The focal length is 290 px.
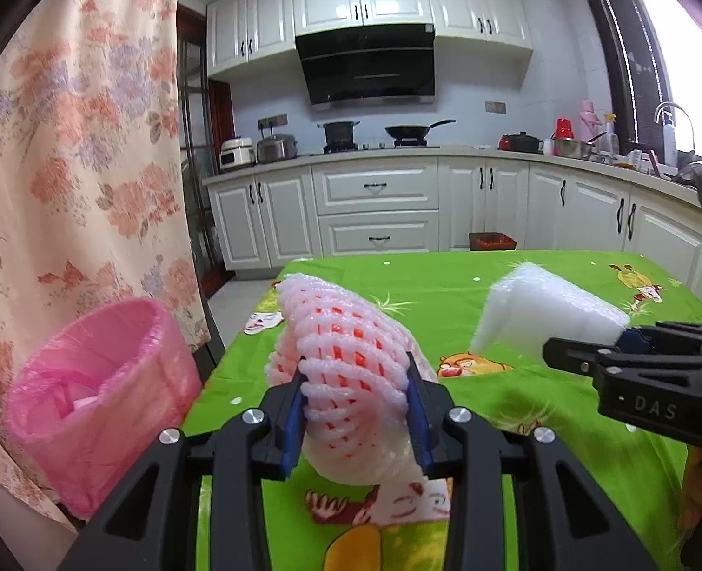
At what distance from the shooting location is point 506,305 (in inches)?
5.90

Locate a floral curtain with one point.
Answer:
(80,172)

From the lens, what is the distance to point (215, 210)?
1788mm

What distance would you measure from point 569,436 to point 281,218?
5.939ft

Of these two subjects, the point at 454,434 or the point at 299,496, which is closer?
the point at 454,434

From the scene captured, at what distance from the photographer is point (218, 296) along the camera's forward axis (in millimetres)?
1890

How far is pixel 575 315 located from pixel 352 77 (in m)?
2.081

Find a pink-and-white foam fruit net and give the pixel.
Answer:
(349, 353)

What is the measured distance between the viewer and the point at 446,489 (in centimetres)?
14.1

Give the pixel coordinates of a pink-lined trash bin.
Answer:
(98, 395)

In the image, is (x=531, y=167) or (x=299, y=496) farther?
(x=531, y=167)

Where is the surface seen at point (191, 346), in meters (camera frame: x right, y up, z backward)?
(-0.384, -0.145, -0.605)

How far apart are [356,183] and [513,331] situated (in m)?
1.585

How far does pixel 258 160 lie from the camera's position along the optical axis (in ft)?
5.991

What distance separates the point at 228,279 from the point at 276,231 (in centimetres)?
63.2

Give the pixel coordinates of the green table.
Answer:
(452, 293)

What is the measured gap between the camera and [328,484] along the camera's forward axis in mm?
157

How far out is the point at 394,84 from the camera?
5.355 feet

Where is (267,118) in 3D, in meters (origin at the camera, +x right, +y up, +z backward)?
(-0.682, 1.345, -1.970)

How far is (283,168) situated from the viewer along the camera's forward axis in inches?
63.58
